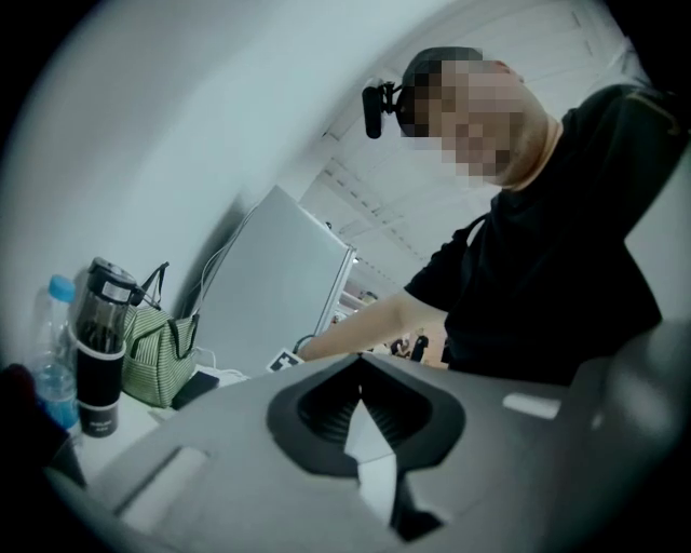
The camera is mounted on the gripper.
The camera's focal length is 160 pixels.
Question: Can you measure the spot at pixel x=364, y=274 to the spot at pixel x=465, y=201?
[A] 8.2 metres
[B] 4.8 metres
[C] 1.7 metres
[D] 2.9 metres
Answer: D

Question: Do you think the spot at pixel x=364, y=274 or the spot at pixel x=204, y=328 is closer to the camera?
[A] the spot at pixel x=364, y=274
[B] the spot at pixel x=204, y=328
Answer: B

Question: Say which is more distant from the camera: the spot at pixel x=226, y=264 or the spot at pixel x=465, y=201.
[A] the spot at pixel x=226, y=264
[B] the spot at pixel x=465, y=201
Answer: B

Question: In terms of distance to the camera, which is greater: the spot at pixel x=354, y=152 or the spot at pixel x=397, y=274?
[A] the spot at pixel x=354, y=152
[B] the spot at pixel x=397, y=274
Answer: B

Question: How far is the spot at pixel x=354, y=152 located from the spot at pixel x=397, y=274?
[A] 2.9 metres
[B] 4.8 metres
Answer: A

